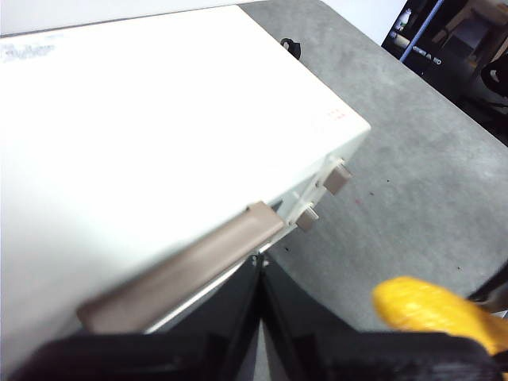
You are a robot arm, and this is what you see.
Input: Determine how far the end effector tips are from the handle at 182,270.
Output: about 100 mm
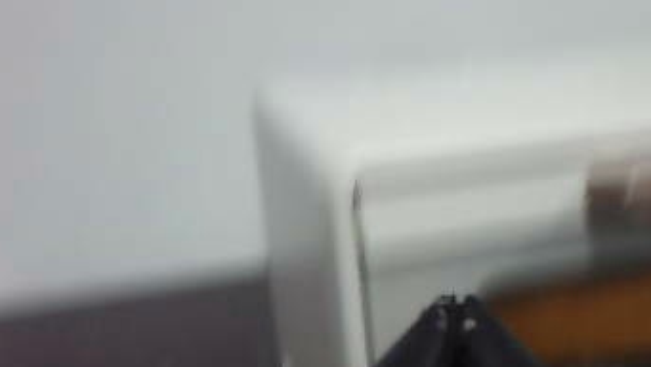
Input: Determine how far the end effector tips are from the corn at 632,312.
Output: about 183 mm
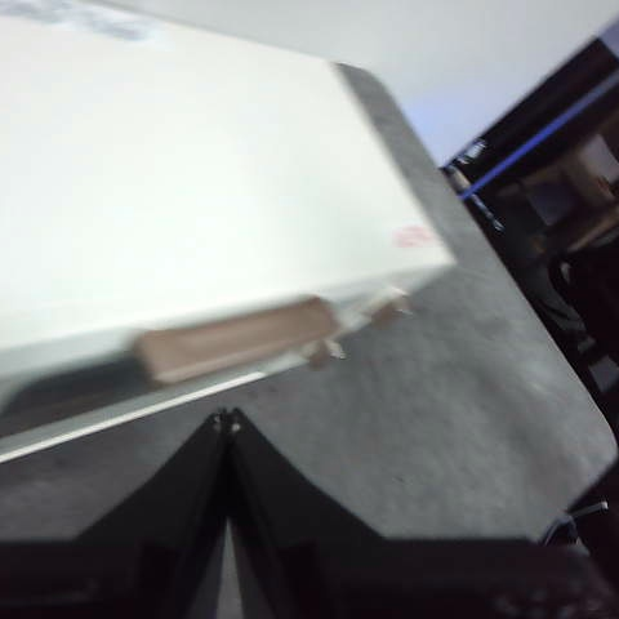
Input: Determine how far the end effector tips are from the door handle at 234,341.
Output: about 159 mm
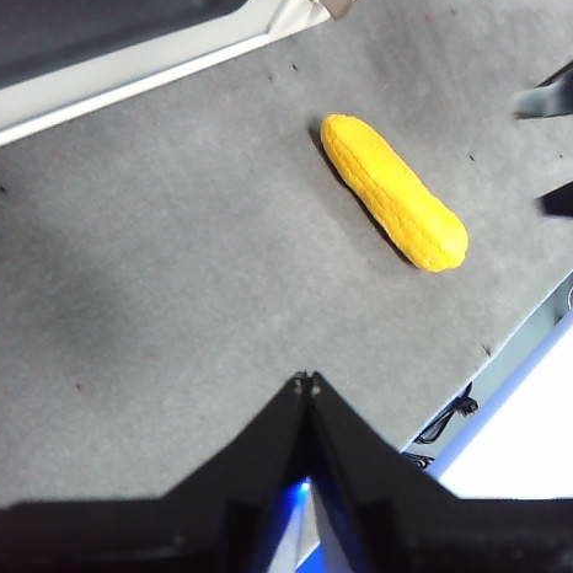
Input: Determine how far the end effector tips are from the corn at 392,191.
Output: about 273 mm
